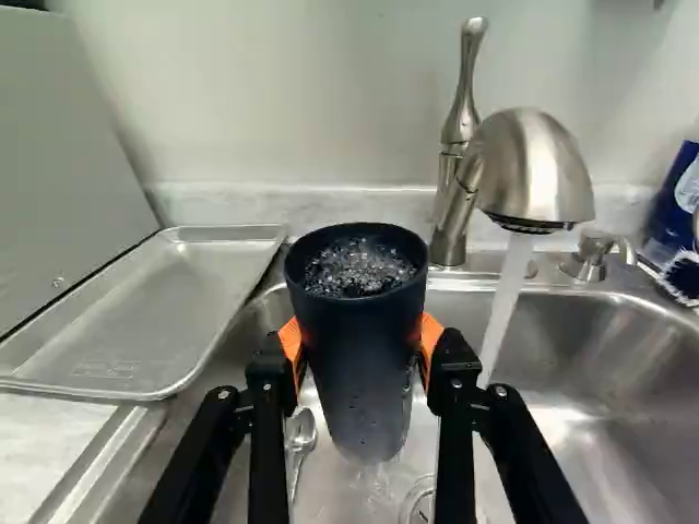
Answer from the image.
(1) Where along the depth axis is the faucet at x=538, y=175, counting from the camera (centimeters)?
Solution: I'd estimate 12 centimeters.
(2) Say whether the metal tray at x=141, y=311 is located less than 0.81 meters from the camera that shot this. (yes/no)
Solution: yes
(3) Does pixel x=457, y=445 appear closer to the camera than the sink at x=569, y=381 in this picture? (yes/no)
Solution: yes
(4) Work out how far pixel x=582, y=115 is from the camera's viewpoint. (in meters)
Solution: It's 0.35 meters away.
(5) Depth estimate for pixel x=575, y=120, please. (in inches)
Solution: It's 14 inches away.
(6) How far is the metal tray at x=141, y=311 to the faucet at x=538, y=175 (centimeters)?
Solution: It comes to 43 centimeters.
